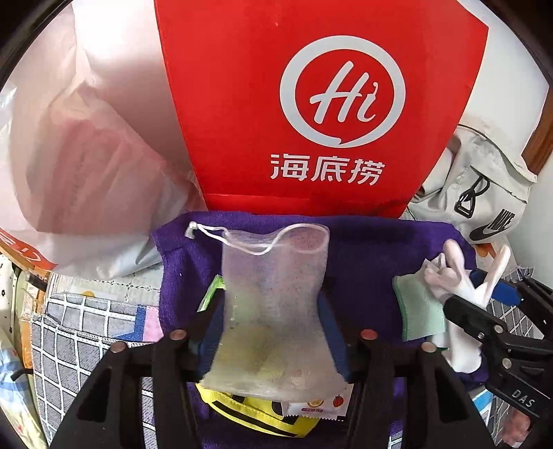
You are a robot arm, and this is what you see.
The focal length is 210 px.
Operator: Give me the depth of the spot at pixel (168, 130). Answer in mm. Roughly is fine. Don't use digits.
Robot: Two hundred fifteen millimetres
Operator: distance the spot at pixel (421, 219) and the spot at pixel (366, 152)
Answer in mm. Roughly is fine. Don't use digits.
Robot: One hundred seventy-three millimetres
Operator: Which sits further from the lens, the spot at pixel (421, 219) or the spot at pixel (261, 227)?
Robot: The spot at pixel (421, 219)
